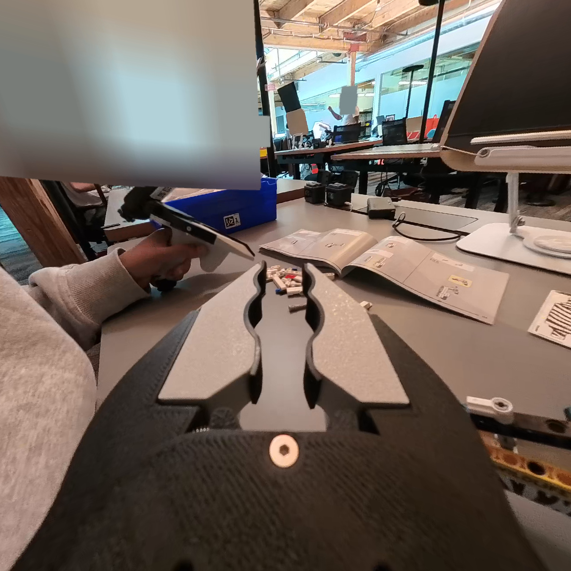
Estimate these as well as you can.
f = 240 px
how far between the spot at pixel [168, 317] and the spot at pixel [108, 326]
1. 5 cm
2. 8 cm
2
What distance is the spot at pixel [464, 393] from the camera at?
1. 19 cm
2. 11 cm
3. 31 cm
1
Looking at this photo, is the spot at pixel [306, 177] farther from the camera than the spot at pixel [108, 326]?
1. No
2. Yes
2
